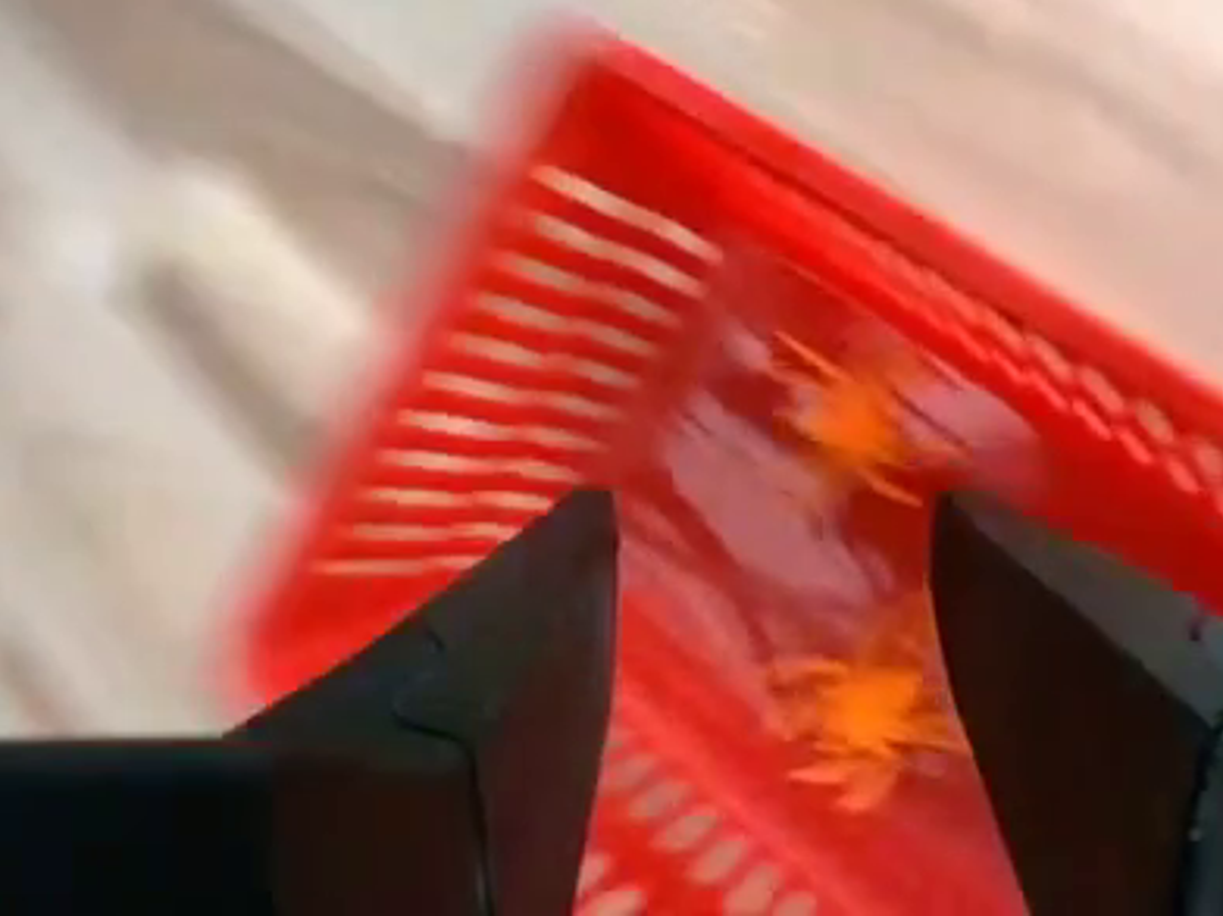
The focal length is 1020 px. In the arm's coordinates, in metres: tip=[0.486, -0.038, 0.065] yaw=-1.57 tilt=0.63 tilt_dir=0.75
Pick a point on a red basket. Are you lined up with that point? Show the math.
Red basket: at (689, 273)
Going straight down, the gripper lands at: (933, 493)
Gap right in the picture ≈ -0.039 m
Gap up in the picture ≈ 0.037 m
Picture right, in the arm's axes = (cos(yaw), sin(yaw)) = (cos(-1.57), sin(-1.57)) = (0.001, -1.000)
Picture up, in the arm's axes = (-sin(yaw), cos(yaw)) = (1.000, 0.001)
Move = gap right * picture right + gap up * picture up = -0.039 * (0.001, -1.000) + 0.037 * (1.000, 0.001) = (0.037, 0.039) m
Target = tip + move = (0.486, -0.038) + (0.037, 0.039) = (0.523, 0.001) m
Distance to move = sqrt(0.037^2 + 0.039^2) = 0.054 m
Lined up (within 0.02 m)? 0.054 >= 0.02, so no
